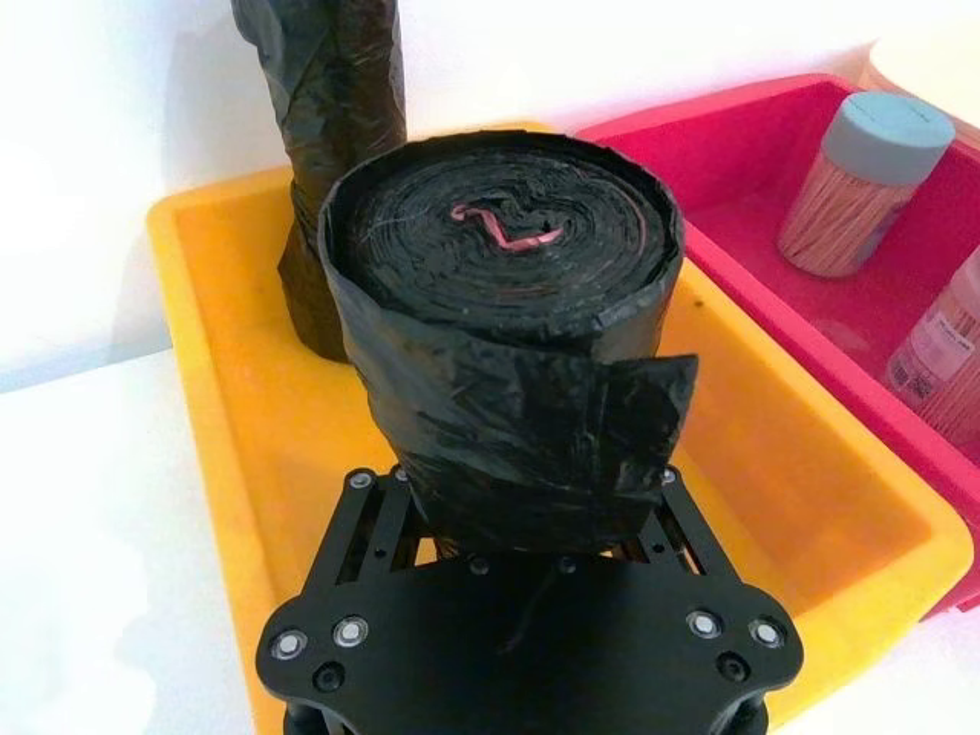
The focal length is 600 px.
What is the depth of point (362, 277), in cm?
8.3
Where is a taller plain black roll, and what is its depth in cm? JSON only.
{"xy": [501, 267], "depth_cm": 8.3}
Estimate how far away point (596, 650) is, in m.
0.090
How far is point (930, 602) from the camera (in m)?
0.147
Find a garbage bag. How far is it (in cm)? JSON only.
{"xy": [328, 52], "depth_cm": 17.8}
